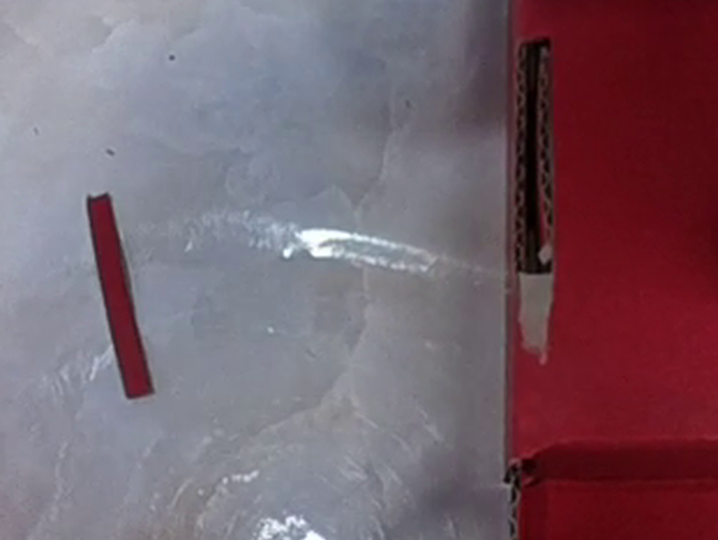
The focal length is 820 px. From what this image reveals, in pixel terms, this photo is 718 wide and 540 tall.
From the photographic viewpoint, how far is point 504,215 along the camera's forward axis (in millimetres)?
127

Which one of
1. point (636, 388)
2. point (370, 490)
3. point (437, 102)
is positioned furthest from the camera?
point (437, 102)

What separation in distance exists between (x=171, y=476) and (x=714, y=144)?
0.298 feet

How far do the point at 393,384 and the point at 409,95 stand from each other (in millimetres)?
50

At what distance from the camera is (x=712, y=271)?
0.092m

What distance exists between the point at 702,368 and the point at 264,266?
7.0 cm

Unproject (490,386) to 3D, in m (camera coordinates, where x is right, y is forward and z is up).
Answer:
(0.019, 0.118, -0.017)

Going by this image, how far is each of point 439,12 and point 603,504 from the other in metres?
0.090

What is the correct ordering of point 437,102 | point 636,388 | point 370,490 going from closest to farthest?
point 636,388 < point 370,490 < point 437,102

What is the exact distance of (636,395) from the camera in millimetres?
88

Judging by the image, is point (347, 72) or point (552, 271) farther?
point (347, 72)

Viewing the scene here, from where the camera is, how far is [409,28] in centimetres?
14.3

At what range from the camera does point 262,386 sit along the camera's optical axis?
0.403 feet

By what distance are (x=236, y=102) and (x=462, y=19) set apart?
0.043 meters

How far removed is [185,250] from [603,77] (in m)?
0.071

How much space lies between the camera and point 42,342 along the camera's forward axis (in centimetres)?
13.0

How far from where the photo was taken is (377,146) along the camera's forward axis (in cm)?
13.5

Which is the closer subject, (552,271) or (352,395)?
(552,271)

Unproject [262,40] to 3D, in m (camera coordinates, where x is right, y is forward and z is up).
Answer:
(-0.019, 0.146, 0.042)

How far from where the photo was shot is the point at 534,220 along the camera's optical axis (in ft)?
0.320

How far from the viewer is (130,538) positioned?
117mm

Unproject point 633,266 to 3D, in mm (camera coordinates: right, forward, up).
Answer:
(33, 94, 0)

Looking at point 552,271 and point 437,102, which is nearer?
point 552,271
